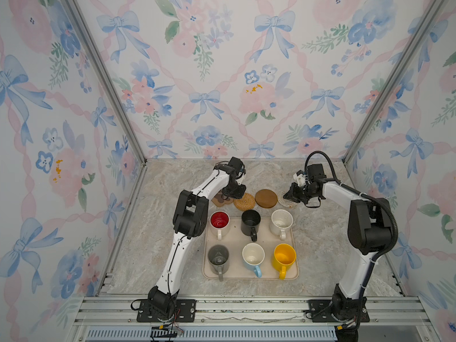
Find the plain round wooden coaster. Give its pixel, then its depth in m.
(265, 198), 1.059 m
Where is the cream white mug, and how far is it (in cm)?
(282, 221), 96.1 cm
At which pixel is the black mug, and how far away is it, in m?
(250, 221), 0.963 m
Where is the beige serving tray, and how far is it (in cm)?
(234, 241), 92.4 cm
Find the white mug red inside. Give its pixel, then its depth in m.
(219, 221), 0.953 m
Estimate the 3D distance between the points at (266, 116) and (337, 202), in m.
0.566
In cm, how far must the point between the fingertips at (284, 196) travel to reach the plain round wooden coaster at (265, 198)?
9.9
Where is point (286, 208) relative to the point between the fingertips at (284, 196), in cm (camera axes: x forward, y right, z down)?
2.7, 1.9, 6.0
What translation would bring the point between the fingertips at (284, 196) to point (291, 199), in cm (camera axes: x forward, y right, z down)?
-7.9, 1.2, 0.4
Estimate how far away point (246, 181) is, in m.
1.144
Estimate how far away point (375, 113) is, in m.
0.990
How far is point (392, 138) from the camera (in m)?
0.923
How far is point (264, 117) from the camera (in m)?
1.061
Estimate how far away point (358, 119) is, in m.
1.061
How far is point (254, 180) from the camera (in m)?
1.141
